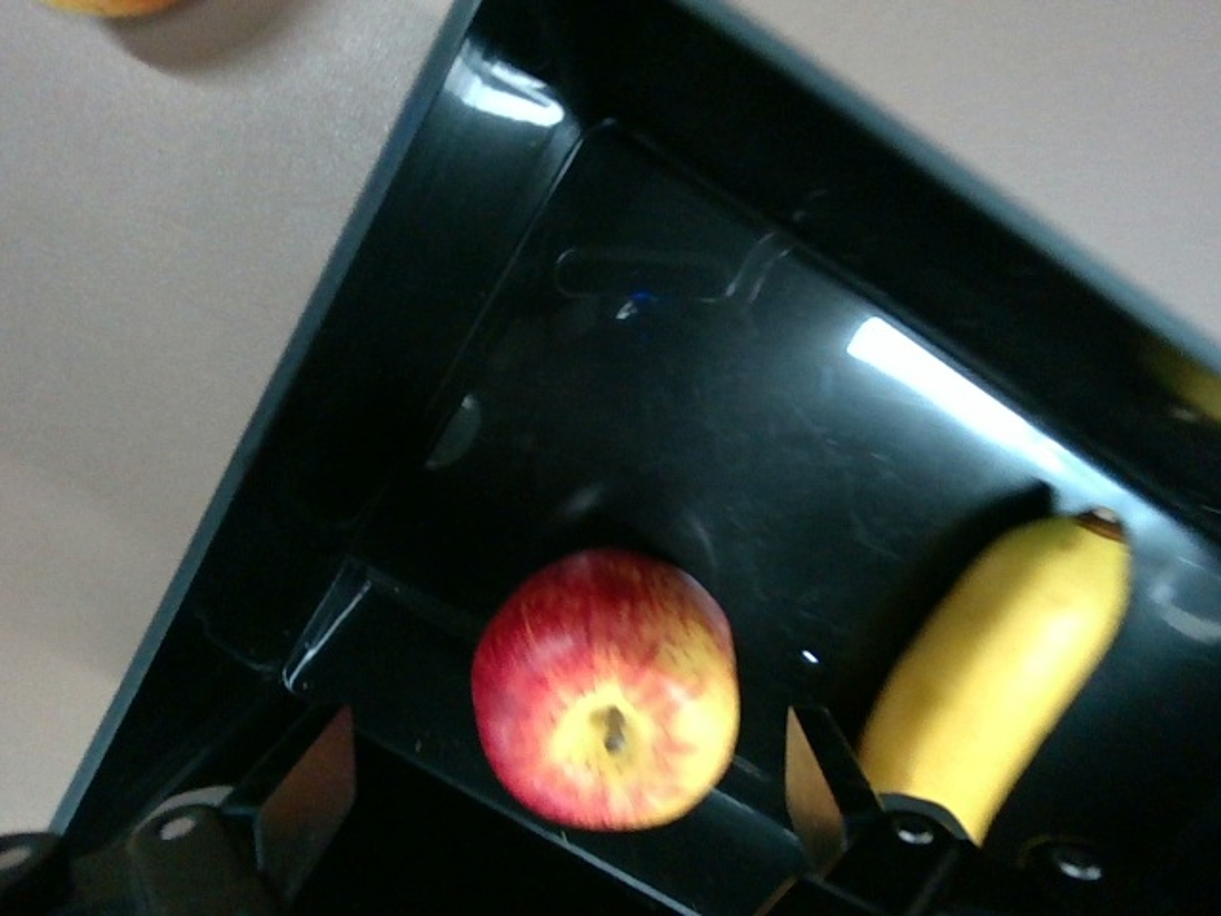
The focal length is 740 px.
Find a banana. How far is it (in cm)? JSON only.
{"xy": [1023, 628], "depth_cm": 20.5}
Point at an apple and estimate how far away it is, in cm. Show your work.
Location: (603, 672)
Edges: (590, 549), (619, 828)
Apparent size = sqrt((619 - 590)^2 + (828 - 549)^2) = 281 px
Physical size: about 7.2 cm
Distance = focal length * physical size / apparent size = 740 * 7.2 / 281 = 19.0 cm
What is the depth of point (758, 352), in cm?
22.3
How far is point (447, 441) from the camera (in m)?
0.24
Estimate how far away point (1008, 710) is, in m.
0.21
